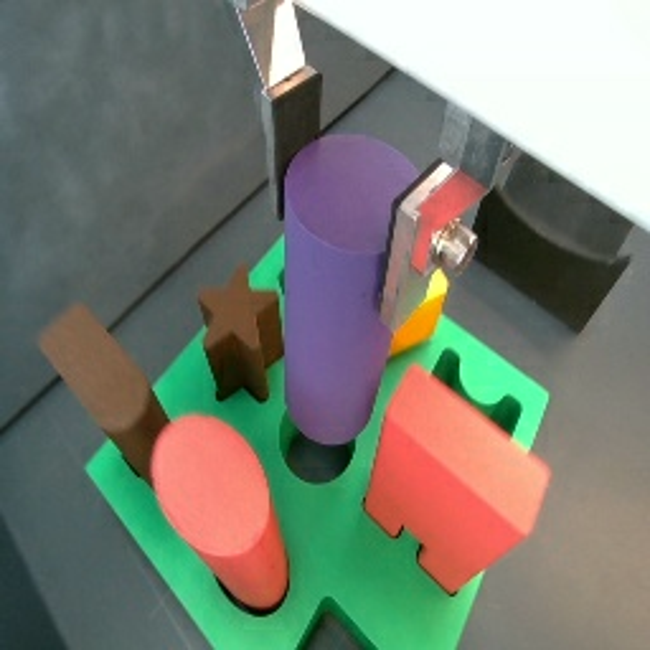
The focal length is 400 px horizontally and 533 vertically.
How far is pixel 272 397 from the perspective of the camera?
11.22 inches

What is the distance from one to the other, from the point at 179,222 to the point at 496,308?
1.045 feet

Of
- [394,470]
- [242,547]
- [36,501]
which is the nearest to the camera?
[242,547]

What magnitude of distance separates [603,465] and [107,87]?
0.487 m

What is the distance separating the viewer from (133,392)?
173 millimetres

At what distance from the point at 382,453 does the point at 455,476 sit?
4.0 cm

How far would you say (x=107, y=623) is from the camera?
268 mm

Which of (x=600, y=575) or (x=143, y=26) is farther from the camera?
(x=143, y=26)

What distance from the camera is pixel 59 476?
1.026 feet

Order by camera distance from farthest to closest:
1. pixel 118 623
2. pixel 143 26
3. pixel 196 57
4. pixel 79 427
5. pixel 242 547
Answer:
pixel 196 57, pixel 143 26, pixel 79 427, pixel 118 623, pixel 242 547

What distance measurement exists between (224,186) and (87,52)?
0.483 feet

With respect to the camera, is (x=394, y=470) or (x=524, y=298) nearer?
(x=394, y=470)

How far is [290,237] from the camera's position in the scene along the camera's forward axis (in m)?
0.145

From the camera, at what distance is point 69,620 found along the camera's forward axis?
269 millimetres

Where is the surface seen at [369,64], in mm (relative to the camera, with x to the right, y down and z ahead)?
(69, -263, 526)

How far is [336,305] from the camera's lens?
0.144m

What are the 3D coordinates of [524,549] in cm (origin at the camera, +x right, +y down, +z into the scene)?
(14.9, 12.0, 28.4)

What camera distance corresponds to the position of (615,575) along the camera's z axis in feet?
0.908

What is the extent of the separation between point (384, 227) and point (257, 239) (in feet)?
0.991

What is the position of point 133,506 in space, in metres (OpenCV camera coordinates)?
(-0.117, 0.086, 0.252)

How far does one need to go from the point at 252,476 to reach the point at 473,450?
3.52 inches

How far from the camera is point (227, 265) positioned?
1.333 feet

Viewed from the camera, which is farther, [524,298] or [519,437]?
[524,298]
